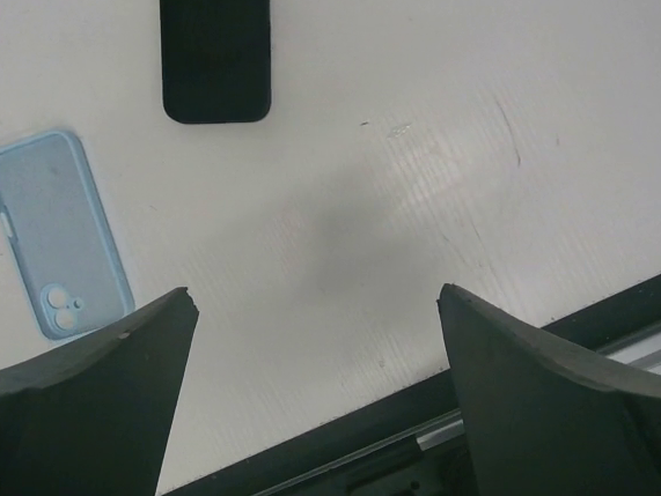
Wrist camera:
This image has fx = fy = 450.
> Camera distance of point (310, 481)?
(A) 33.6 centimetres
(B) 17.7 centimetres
(A)
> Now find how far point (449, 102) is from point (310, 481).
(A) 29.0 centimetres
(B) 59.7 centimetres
(A)
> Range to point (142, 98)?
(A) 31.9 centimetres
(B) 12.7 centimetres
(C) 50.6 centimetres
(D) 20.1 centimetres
(A)
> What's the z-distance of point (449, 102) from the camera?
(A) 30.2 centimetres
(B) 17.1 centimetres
(A)
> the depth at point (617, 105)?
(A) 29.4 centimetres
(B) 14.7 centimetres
(A)
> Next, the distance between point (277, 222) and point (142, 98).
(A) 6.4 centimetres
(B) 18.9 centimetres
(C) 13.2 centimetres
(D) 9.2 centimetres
(C)
